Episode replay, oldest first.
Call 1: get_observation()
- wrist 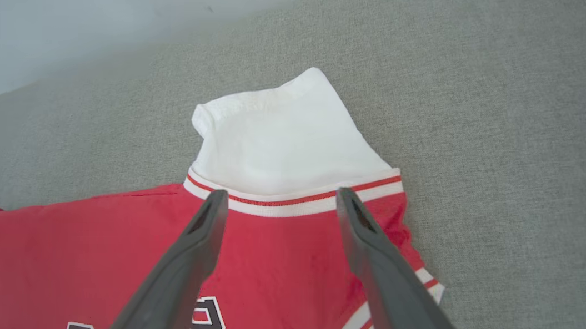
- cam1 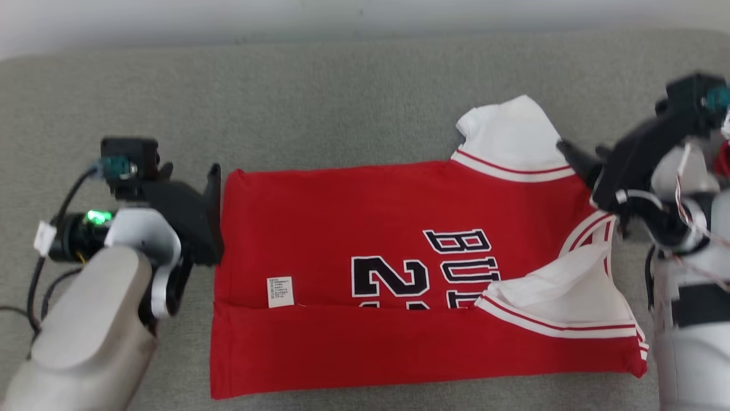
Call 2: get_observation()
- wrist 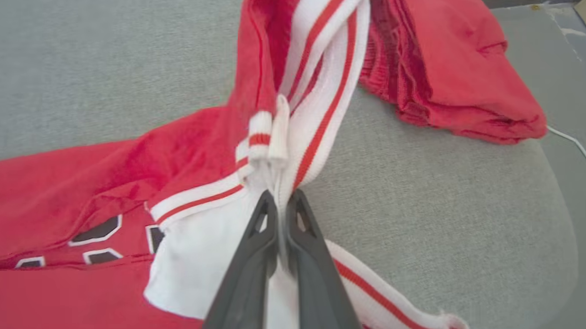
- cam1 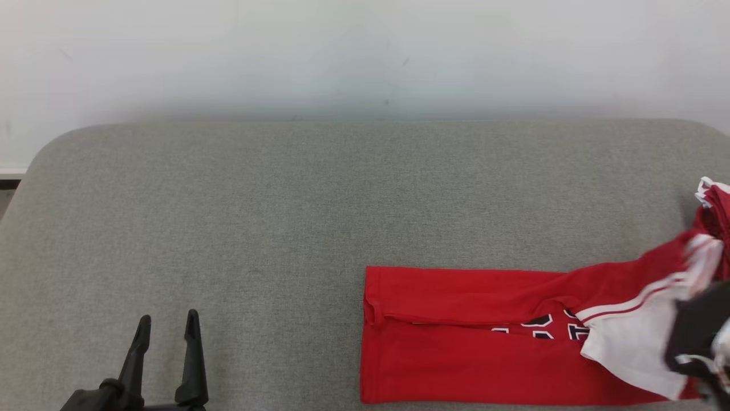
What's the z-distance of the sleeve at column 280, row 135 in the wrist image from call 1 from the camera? Roughly 21.3 cm from the viewpoint.
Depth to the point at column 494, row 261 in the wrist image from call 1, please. About 15.7 cm from the camera.
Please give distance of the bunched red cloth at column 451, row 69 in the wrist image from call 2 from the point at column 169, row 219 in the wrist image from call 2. 21.3 cm or so.
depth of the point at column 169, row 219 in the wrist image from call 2 It's roughly 16.5 cm from the lens.
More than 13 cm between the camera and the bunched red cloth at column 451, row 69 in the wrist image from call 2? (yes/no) yes
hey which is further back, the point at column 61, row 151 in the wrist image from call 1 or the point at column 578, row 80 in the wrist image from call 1 The point at column 61, row 151 in the wrist image from call 1 is further.
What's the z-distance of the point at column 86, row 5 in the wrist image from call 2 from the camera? It's roughly 25.5 cm from the lens.
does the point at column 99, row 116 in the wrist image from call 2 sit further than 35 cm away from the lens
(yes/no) no
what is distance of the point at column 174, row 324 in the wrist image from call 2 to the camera That's 16.8 cm.
